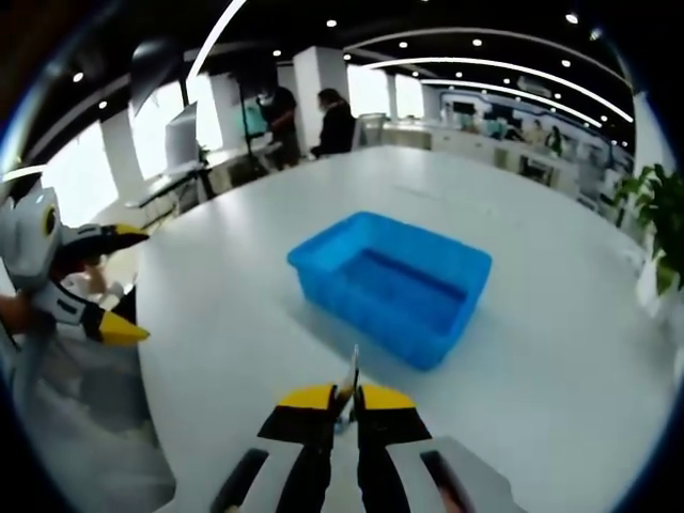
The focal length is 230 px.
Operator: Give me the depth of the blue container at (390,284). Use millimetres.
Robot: The blue container at (390,284) sits about 245 mm away.
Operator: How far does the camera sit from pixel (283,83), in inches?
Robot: Roughly 119.3 in.
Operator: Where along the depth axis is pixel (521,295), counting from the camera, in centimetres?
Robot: Approximately 21.2 cm.
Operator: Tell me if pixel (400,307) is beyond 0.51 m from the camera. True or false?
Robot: false
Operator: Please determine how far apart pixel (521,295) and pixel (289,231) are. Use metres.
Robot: Around 0.356 m.
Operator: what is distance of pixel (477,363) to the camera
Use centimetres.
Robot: Depth: 16.1 cm.
